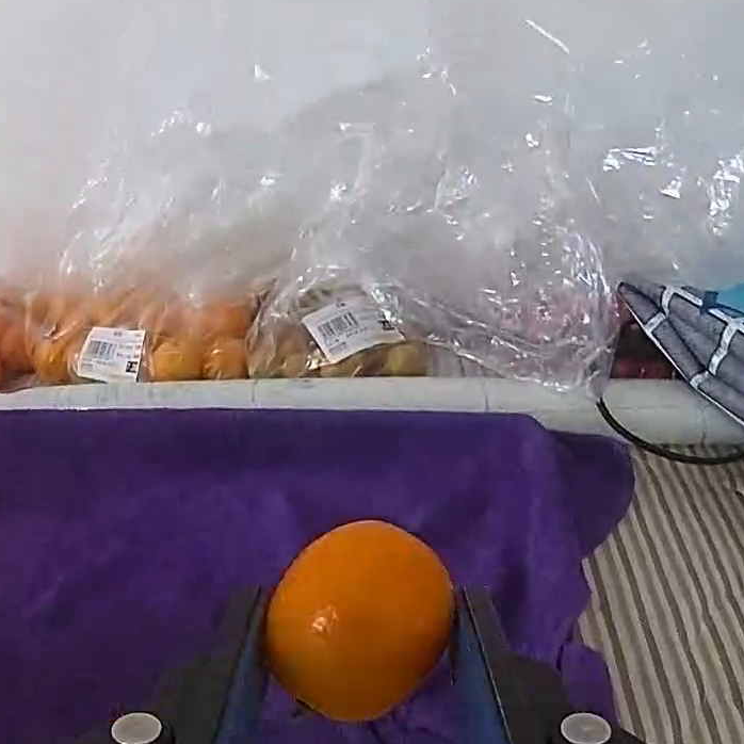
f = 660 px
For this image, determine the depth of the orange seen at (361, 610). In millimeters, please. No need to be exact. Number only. 105
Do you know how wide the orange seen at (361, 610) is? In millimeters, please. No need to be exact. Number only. 30
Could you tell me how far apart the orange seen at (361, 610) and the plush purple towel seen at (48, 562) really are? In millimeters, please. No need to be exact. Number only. 247
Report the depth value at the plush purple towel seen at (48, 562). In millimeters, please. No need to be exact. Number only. 295
